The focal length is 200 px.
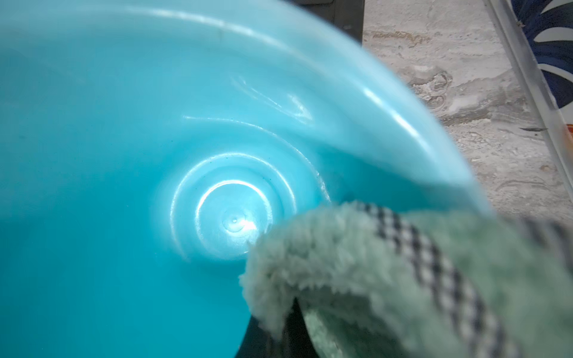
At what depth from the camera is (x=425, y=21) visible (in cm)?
27.9

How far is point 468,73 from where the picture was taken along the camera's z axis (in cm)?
26.1

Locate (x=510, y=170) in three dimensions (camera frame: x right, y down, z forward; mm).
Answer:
(275, -6, 237)

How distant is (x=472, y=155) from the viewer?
9.66 inches

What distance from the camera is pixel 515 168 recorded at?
0.237 meters

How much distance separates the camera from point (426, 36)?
276 mm

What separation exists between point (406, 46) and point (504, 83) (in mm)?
126

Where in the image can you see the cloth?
(388,273)

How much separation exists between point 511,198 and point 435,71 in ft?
0.559

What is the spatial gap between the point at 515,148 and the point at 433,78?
123 mm

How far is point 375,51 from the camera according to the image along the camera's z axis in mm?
283

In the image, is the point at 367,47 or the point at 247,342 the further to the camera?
the point at 367,47

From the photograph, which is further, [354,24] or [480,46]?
[480,46]

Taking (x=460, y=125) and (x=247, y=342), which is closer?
(x=247, y=342)

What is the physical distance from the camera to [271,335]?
0.202 ft

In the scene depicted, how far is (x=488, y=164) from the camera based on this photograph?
0.241 m

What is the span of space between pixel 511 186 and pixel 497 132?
0.063 m

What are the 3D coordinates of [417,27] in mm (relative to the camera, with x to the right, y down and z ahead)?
(194, -194, 280)
